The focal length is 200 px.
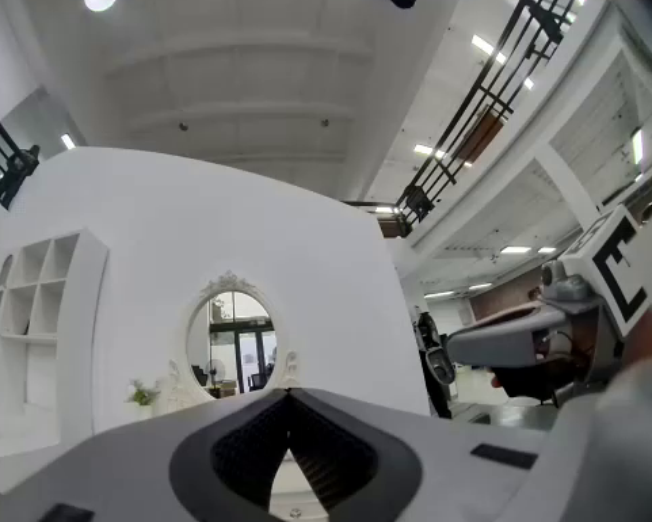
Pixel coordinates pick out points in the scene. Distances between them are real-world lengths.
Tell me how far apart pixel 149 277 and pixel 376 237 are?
1492 millimetres

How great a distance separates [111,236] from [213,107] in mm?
3870

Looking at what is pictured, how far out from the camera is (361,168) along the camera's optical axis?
17.992ft

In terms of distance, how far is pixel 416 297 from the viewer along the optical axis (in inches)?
160.39

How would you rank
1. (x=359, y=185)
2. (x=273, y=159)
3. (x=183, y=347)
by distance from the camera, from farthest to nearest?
(x=359, y=185)
(x=273, y=159)
(x=183, y=347)

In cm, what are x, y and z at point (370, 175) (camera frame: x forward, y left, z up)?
(553.8, -126.0, 233.9)

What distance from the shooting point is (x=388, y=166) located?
538.1 centimetres

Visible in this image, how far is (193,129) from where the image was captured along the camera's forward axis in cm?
349.8

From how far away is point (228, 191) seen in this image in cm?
134.3

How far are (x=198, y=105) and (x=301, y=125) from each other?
221.5cm

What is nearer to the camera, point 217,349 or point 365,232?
point 217,349

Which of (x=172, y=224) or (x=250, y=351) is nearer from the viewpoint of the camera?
(x=250, y=351)

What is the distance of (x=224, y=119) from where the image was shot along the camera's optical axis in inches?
140.77

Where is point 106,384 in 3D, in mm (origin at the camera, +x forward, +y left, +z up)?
(572, 1131, -637)

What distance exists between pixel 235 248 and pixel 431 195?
3.79m

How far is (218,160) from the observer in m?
4.29

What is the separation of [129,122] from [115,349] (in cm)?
503.3

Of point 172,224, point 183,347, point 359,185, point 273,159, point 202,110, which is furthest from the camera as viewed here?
point 359,185

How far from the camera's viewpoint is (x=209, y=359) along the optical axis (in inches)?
32.85

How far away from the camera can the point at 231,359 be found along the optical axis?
86.7cm

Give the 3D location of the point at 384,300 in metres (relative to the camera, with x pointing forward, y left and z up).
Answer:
(1.232, -0.358, -0.234)

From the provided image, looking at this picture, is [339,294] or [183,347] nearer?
[183,347]

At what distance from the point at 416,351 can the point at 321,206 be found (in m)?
1.14
